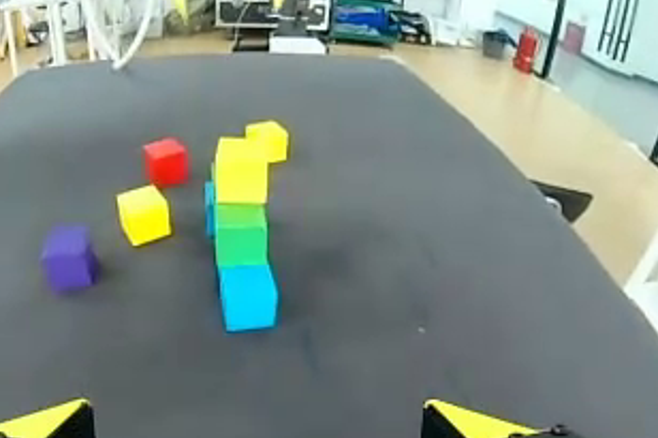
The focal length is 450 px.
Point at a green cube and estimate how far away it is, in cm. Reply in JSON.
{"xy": [240, 223], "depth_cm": 26.1}
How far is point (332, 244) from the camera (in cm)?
34.1
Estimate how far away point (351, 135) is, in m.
0.492
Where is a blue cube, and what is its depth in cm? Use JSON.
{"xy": [248, 291], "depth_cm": 26.1}
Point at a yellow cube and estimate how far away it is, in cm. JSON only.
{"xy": [144, 210], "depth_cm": 31.6}
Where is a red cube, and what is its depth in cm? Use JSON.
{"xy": [167, 159], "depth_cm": 38.0}
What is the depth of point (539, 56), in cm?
393.2
